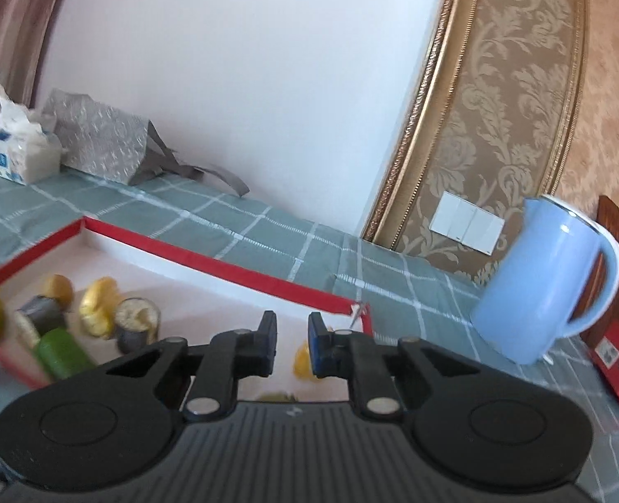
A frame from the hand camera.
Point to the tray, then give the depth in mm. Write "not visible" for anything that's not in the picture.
(x=220, y=265), 293 mm

